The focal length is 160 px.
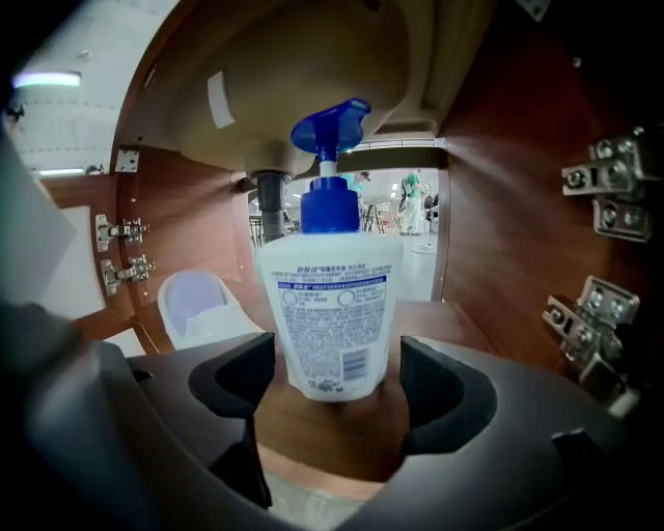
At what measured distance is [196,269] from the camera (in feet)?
1.085

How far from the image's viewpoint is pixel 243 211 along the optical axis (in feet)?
1.541

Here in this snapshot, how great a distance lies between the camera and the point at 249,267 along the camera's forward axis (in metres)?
0.522

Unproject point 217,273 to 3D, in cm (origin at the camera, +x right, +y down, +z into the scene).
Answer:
(-33.4, 3.6, 39.5)

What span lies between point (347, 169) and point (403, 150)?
13.2cm

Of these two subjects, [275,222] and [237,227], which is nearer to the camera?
[275,222]

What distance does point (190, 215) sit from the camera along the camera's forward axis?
1.003ft

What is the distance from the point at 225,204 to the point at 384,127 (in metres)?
0.468

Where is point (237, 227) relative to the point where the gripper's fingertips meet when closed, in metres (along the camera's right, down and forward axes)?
(-0.301, -0.160, 0.348)

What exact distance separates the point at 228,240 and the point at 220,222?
2.36 inches

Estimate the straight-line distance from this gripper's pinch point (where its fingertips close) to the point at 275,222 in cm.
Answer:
17.4

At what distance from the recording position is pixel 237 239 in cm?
46.0

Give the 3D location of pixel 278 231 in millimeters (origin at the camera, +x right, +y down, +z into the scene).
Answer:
(-80, -43, 223)

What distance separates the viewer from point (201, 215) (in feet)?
1.103

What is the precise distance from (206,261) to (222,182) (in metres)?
0.237

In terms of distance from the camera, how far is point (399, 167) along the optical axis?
29.6 centimetres

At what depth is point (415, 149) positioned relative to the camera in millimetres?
276

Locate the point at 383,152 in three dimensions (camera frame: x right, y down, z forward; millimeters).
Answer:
(110, -237, 297)

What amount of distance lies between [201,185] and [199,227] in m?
0.115

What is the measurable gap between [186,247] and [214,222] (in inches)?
4.21

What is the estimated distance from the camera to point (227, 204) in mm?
410
